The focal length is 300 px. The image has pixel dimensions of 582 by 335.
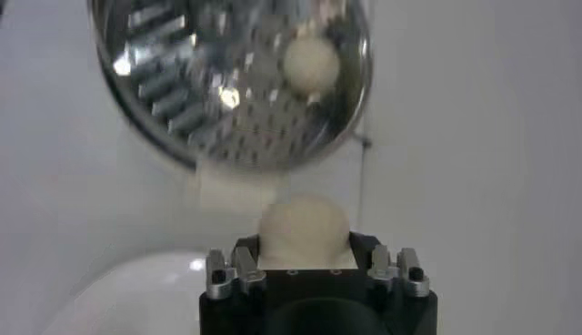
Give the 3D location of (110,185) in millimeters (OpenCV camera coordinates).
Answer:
(-256, 17, 417)

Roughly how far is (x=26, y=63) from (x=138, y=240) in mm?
276

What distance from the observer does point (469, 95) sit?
0.61m

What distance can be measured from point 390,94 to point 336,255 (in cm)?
47.9

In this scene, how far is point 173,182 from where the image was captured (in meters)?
0.46

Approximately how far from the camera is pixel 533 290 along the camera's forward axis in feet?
1.97

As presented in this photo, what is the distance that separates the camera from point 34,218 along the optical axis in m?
0.38

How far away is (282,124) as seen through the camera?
0.38 m

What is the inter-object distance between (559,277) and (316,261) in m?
0.69

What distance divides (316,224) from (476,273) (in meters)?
0.51

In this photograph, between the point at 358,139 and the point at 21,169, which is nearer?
the point at 21,169

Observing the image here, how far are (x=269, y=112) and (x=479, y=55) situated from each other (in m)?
0.52

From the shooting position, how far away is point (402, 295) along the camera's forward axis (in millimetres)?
152

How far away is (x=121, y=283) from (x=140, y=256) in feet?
0.14

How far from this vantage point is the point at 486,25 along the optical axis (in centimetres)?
64.9

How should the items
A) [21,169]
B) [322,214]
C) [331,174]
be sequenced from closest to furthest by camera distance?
[322,214], [21,169], [331,174]

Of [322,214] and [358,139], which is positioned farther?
[358,139]

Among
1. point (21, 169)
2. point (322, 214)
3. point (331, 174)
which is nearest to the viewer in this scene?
point (322, 214)

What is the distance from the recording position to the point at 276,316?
0.13 metres

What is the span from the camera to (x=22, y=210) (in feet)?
1.22

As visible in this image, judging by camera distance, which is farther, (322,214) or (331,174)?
(331,174)

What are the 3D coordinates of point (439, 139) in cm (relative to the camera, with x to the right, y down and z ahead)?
(29.2, -6.6, 59.5)

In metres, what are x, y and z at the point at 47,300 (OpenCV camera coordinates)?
(-0.309, 0.160, 0.373)
